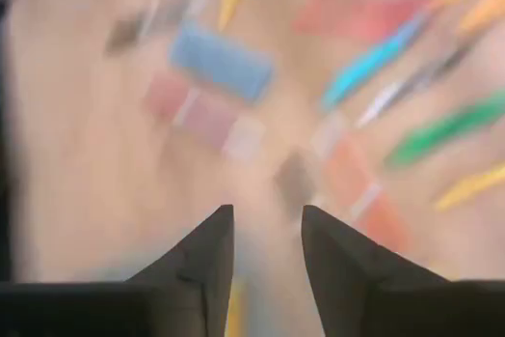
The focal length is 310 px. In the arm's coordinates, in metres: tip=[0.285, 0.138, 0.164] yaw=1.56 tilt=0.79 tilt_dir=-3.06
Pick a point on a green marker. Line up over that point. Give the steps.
Green marker: at (482, 113)
Going straight down, the gripper lands at: (271, 270)
Offset right in the picture ≈ 0.216 m
Offset up in the picture ≈ 0.147 m
Picture right, in the arm's axes = (cos(yaw), sin(yaw)) = (cos(1.56), sin(1.56)) = (0.011, 1.000)
Picture up, in the arm's axes = (-sin(yaw), cos(yaw)) = (-1.000, 0.011)
Move = offset right · picture right + offset up · picture up = 0.216 · (0.011, 1.000) + 0.147 · (-1.000, 0.011) = (-0.145, 0.218) m
Target = tip + move = (0.285, 0.138) + (-0.145, 0.218) = (0.140, 0.356) m
Length of the move = √((-0.145)² + 0.218²) = 0.262 m
Lined up already (within 0.02 m)? 0.262 ≥ 0.02, so no
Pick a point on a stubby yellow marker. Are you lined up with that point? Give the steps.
Stubby yellow marker: at (499, 5)
Going straight down, the gripper lands at: (271, 270)
Offset right in the picture ≈ 0.276 m
Offset up in the picture ≈ 0.291 m
Picture right, in the arm's axes = (cos(yaw), sin(yaw)) = (cos(1.56), sin(1.56)) = (0.011, 1.000)
Picture up, in the arm's axes = (-sin(yaw), cos(yaw)) = (-1.000, 0.011)
Move = offset right · picture right + offset up · picture up = 0.276 · (0.011, 1.000) + 0.291 · (-1.000, 0.011) = (-0.288, 0.279) m
Target = tip + move = (0.285, 0.138) + (-0.288, 0.279) = (-0.003, 0.417) m
Length of the move = √((-0.288)² + 0.279²) = 0.401 m
Lined up (within 0.02 m)? 0.401 ≥ 0.02, so no
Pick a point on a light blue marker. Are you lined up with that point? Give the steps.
Light blue marker: at (356, 74)
Going straight down, the gripper lands at: (271, 270)
Offset right in the picture ≈ 0.096 m
Offset up in the picture ≈ 0.193 m
Picture right, in the arm's axes = (cos(yaw), sin(yaw)) = (cos(1.56), sin(1.56)) = (0.011, 1.000)
Picture up, in the arm's axes = (-sin(yaw), cos(yaw)) = (-1.000, 0.011)
Move = offset right · picture right + offset up · picture up = 0.096 · (0.011, 1.000) + 0.193 · (-1.000, 0.011) = (-0.192, 0.098) m
Target = tip + move = (0.285, 0.138) + (-0.192, 0.098) = (0.093, 0.236) m
Length of the move = √((-0.192)² + 0.098²) = 0.216 m
Lined up (within 0.02 m)? 0.216 ≥ 0.02, so no
